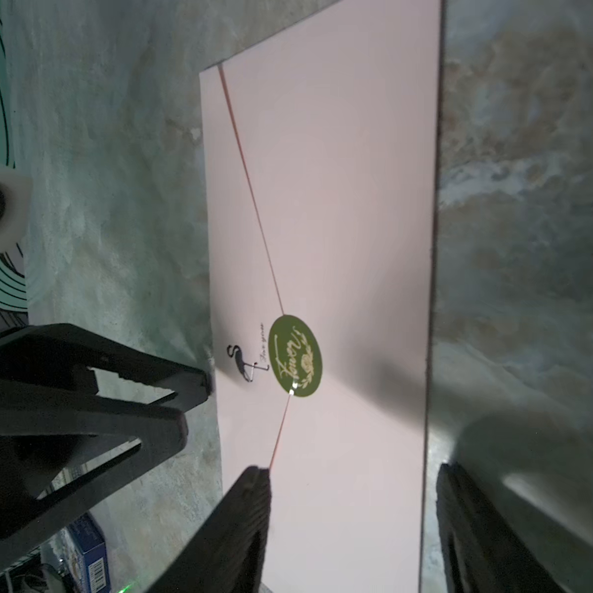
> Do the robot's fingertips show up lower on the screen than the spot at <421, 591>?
No.
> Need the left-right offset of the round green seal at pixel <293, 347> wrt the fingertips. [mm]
22 mm left, approximately.
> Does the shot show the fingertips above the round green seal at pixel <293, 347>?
No.
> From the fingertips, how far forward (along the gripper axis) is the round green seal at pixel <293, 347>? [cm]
Estimated 5 cm.
